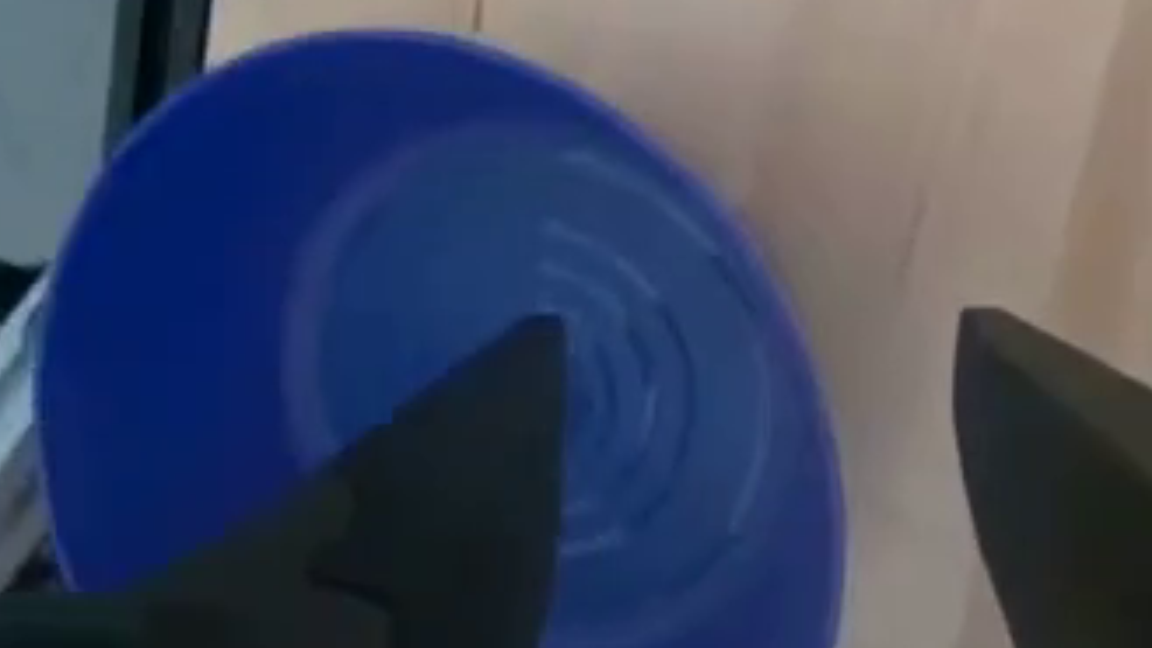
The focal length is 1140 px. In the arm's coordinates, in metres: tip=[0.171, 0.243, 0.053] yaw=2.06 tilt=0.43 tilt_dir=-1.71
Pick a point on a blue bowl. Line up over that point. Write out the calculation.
Blue bowl: at (379, 194)
Spot straight below the gripper: (892, 244)
Error right in the picture ≈ -0.075 m
Error up in the picture ≈ 0.007 m
Picture right, in the arm's axes = (cos(yaw), sin(yaw)) = (cos(2.06), sin(2.06)) = (-0.470, 0.883)
Picture up, in the arm's axes = (-sin(yaw), cos(yaw)) = (-0.883, -0.470)
Move = error right × picture right + error up × picture up = -0.075 × (-0.470, 0.883) + 0.007 × (-0.883, -0.470) = (0.029, -0.070) m
New position = tip + move = (0.171, 0.243) + (0.029, -0.070) = (0.200, 0.173) m
Length of the move = √(0.029² + (-0.070)²) = 0.076 m
Lined up before the move (within 0.02 m)? 0.076 ≥ 0.02, so no
